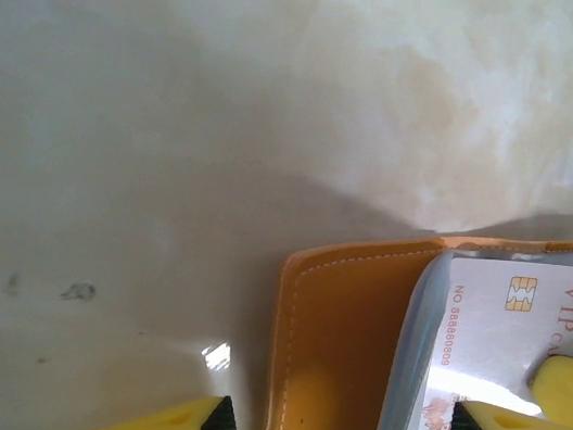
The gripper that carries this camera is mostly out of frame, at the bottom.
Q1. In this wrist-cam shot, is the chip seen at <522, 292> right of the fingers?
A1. Yes

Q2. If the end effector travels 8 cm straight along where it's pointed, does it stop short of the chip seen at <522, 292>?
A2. No

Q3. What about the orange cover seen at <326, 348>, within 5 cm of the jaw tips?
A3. Yes

